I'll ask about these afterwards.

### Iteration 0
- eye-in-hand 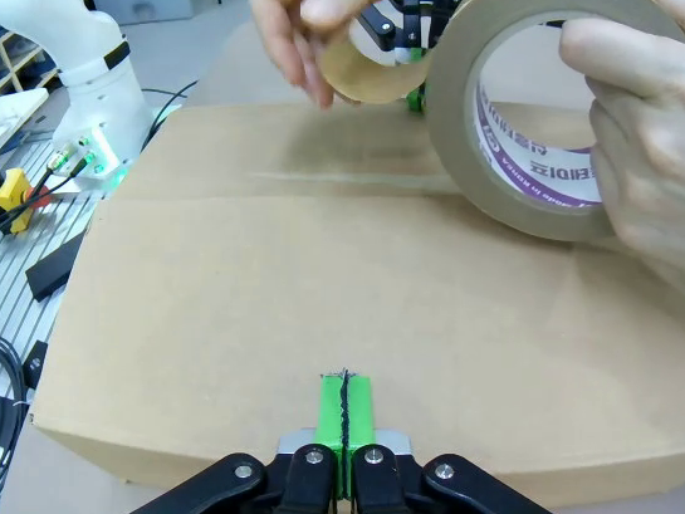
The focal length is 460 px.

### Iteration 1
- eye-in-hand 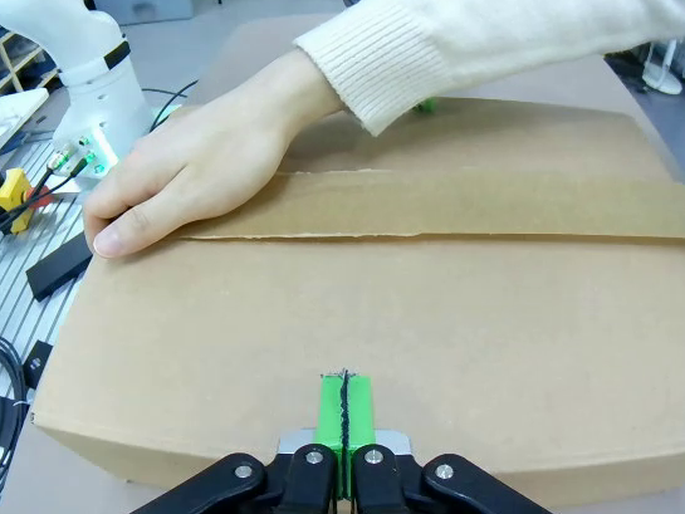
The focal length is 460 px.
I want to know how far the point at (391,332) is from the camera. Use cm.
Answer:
18.3 cm
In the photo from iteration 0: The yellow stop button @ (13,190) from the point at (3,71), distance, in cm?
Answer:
255.5 cm
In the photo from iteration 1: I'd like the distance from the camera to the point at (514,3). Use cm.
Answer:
21.1 cm
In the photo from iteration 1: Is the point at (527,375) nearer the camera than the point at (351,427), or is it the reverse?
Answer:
the point at (351,427)
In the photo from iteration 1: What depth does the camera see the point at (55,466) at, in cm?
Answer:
24.1 cm
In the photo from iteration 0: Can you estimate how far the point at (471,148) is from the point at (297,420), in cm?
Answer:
12.6 cm
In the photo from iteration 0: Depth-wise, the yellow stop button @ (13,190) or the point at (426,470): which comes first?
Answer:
the point at (426,470)
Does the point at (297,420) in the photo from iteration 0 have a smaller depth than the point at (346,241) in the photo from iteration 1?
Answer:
yep
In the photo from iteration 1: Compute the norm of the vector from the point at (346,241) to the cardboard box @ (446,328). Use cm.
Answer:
6.4 cm
